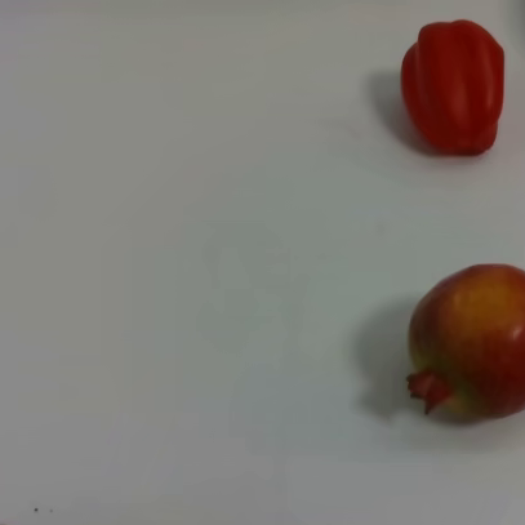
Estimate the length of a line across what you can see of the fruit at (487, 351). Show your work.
Physical size ≈ 7.6 cm
Opposite edges: (487, 265), (487, 417)
Size in pixels = 417 - 265 = 152 px
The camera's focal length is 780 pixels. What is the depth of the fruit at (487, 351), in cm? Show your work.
Distance from the camera = focal length * physical size / size in pixels = 780 * 7.6 / 152 = 39.0 cm
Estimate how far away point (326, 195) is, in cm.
51.5
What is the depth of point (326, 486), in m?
0.391
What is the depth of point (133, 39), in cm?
61.8
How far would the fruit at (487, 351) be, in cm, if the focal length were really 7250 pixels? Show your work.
Distance from the camera = focal length * physical size / size in pixels = 7250 * 7.6 / 152 = 362.5 cm
